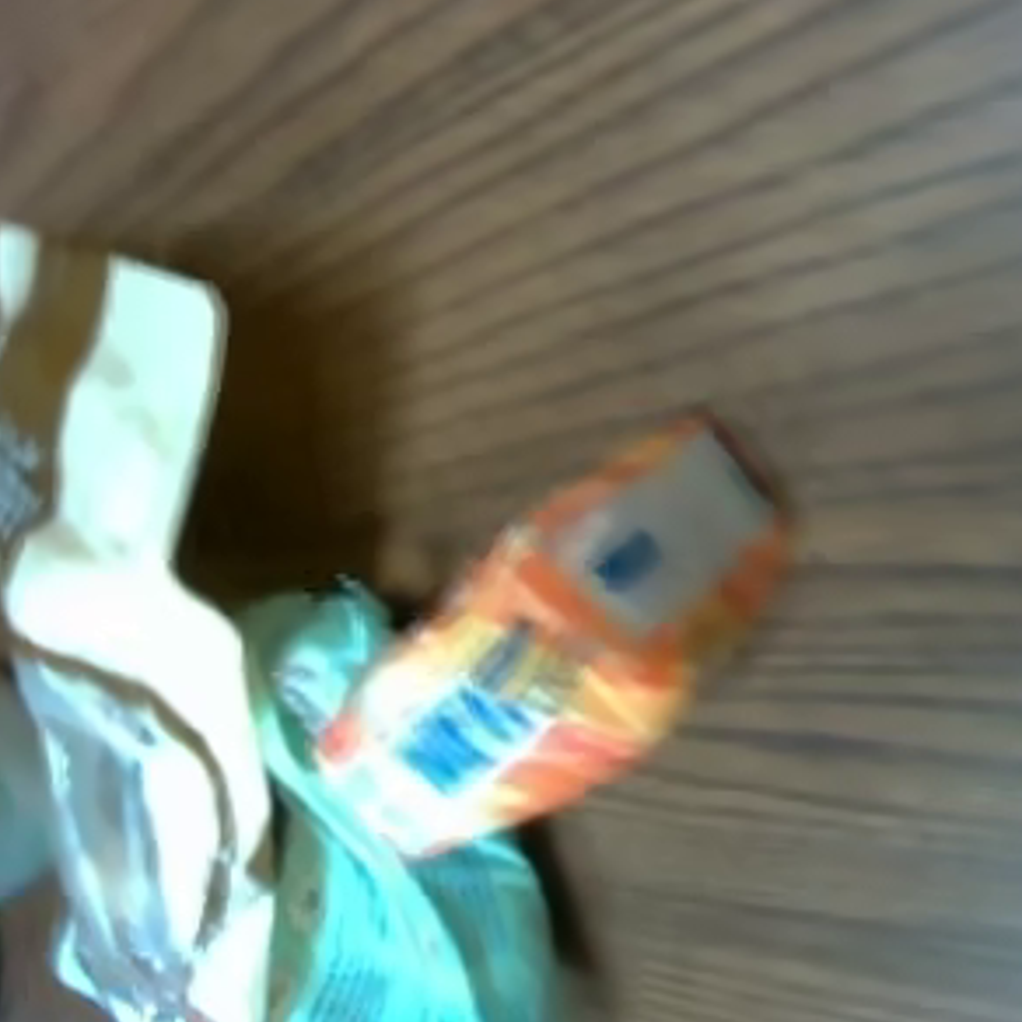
Input: For a two-finger grasp, how wide is the orange packet at (526, 691)?
A) 2.2 cm B) 3.5 cm C) 1.3 cm
Output: B) 3.5 cm
Input: What is the true length of the orange packet at (526, 691), not its size in pixels?
A) 8.3 cm B) 15.2 cm C) 4.5 cm
Output: A) 8.3 cm
